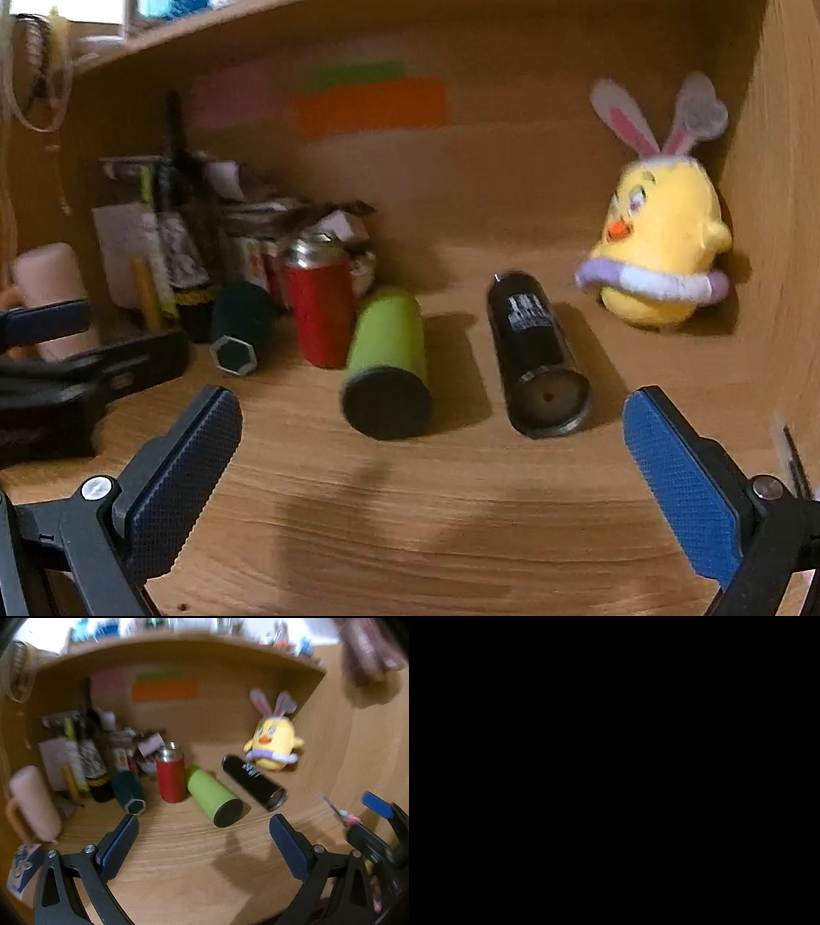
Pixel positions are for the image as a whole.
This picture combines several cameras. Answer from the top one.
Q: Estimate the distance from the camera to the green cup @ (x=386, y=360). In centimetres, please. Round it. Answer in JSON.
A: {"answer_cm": 31}
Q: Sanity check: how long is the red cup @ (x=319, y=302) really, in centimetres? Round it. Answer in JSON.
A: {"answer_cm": 13}
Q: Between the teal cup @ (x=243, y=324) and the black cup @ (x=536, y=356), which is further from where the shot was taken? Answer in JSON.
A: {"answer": "teal cup"}
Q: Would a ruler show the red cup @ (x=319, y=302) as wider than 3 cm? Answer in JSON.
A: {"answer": true}
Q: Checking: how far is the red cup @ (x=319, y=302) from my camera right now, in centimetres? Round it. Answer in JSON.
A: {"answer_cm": 40}
